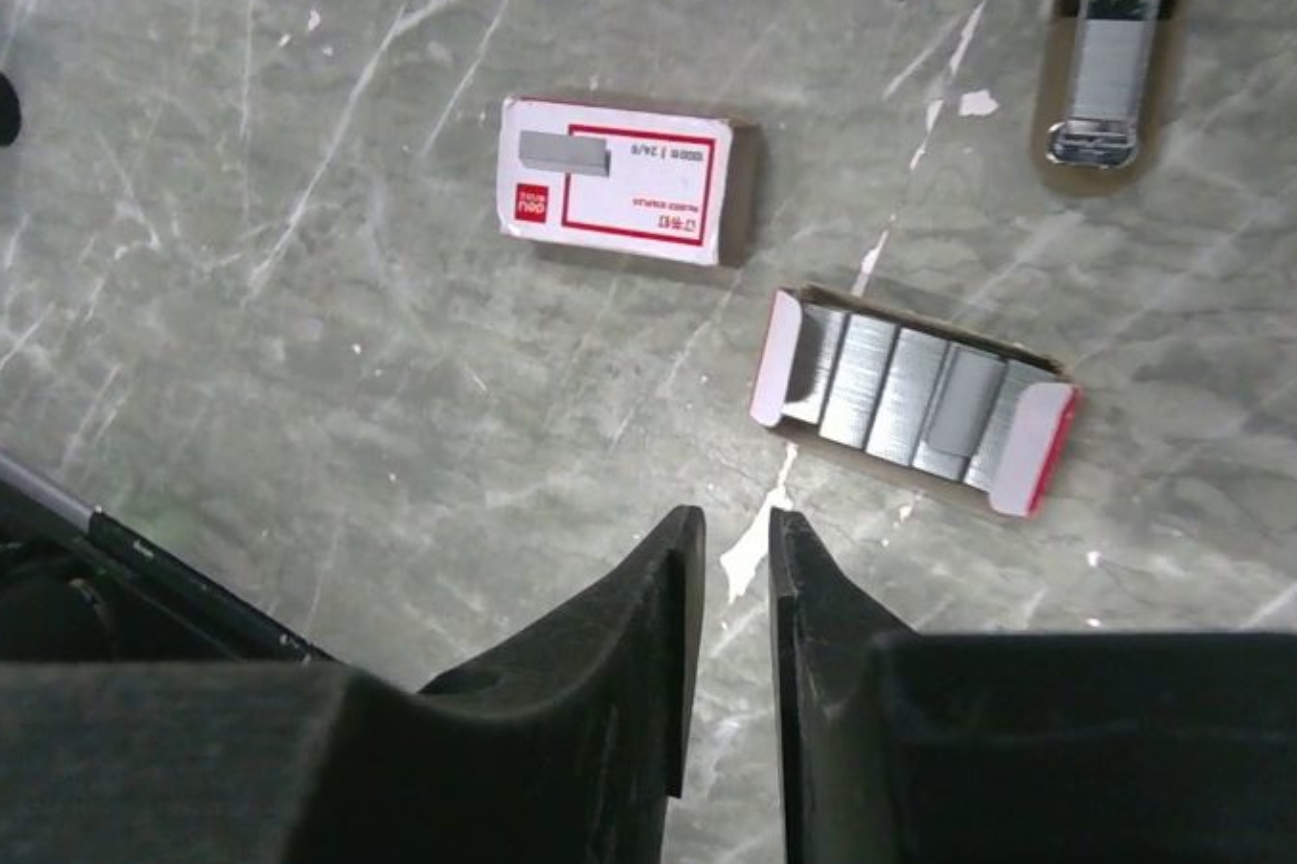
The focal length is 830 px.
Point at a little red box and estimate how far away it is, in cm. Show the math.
Pixel: (619, 181)
Endpoints: (498, 167), (750, 195)
Size in pixels = sqrt((750 - 498)**2 + (195 - 167)**2) = 254 px
Actual size ~ 7.1 cm
Distance from the camera = focal length * actual size / size in pixels = 830 * 7.1 / 254 = 23.2 cm
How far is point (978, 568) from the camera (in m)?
0.225
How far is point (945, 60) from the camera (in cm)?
20.3
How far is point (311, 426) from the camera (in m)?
0.289
